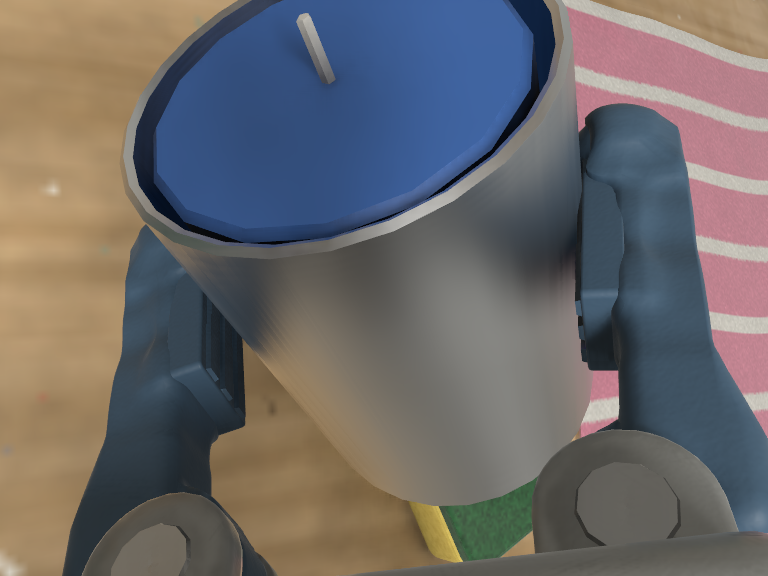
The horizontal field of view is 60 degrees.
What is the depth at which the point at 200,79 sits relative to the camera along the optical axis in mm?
102

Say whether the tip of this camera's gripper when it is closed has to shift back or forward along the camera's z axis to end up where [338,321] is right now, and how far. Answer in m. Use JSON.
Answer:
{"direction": "back", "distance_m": 0.039}

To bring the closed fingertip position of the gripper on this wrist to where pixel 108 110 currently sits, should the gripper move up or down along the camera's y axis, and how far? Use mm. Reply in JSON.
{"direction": "up", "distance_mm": 54}

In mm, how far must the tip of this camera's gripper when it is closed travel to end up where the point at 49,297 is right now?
166

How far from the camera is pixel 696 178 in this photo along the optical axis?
1.462 ft

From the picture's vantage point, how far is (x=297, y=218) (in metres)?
0.078

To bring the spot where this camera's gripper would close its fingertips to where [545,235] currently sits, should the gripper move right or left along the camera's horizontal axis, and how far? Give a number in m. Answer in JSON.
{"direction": "right", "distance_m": 0.019}

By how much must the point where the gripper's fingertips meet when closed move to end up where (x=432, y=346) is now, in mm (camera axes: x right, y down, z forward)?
(5, 22, -32)

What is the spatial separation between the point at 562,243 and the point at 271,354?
45 mm

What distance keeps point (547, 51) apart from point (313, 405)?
0.218 ft

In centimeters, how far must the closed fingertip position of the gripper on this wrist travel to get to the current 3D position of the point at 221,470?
16.9

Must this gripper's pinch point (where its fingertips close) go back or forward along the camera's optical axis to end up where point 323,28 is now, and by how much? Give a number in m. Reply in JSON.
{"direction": "back", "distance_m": 0.021}

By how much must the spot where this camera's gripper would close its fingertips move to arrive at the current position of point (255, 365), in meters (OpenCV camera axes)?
(-0.054, 0.046, 0.147)

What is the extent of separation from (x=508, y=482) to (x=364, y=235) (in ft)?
0.264

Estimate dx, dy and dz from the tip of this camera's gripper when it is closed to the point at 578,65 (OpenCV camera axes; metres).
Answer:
(0.116, -0.121, 0.283)

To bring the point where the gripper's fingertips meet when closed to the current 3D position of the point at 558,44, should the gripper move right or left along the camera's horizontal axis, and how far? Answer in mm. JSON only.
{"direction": "right", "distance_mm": 19}

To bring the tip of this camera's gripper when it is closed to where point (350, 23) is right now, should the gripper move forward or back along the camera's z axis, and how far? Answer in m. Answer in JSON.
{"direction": "back", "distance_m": 0.023}

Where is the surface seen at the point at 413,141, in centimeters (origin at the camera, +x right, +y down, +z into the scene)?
(0.4, -1.8, 8.0)

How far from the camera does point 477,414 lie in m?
0.108

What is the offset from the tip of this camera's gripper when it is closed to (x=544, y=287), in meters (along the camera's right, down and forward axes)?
(0.021, 0.014, -0.027)
